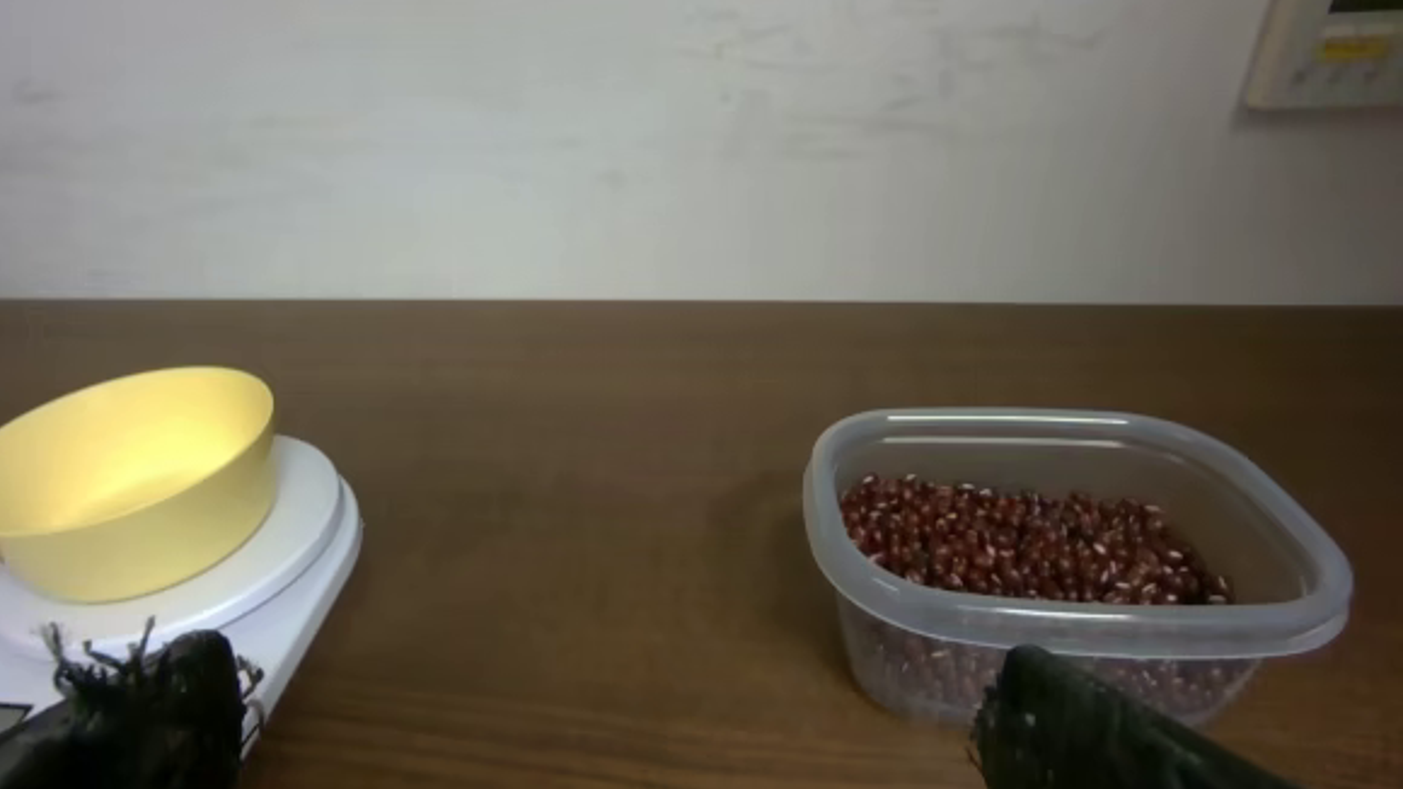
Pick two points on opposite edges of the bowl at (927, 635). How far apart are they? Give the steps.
True size ≈ 15.8 cm
Edges: (817, 563), (1347, 568)
Size in the image = sqrt((1347 - 817)^2 + (568 - 563)^2) = 530 px
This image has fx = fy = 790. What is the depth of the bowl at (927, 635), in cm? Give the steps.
Distance from the camera = focal length * true size / size in the image = 790 * 15.8 / 530 = 23.6 cm
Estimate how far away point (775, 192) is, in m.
0.578
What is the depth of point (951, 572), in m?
0.286
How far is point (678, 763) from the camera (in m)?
0.274
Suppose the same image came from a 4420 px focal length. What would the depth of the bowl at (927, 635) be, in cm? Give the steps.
Distance from the camera = focal length * true size / size in the image = 4420 * 15.8 / 530 = 131.8 cm
